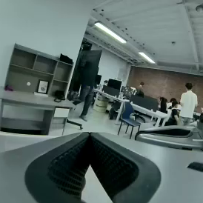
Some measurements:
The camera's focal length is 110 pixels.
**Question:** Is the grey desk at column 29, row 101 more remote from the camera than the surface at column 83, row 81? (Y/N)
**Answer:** N.

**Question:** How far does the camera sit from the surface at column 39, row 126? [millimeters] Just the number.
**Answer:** 1499

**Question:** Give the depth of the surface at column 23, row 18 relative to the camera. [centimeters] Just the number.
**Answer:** 99

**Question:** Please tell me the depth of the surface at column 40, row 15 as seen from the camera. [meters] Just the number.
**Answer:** 1.12

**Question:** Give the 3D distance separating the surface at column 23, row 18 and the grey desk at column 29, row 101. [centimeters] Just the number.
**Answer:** 111

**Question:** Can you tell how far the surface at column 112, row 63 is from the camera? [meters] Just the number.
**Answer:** 4.73

